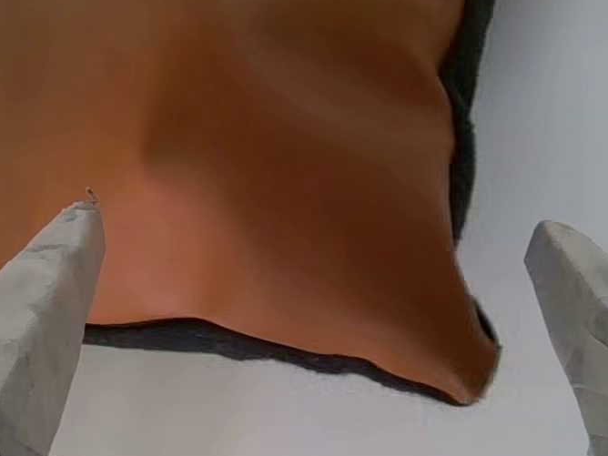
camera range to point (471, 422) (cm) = 19.3
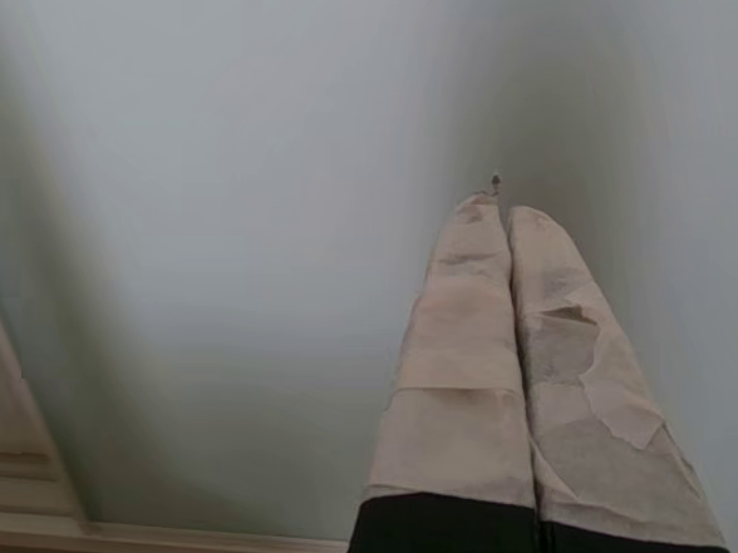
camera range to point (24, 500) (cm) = 83.8
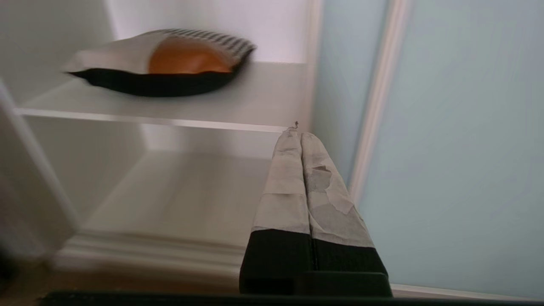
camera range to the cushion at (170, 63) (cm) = 63.9
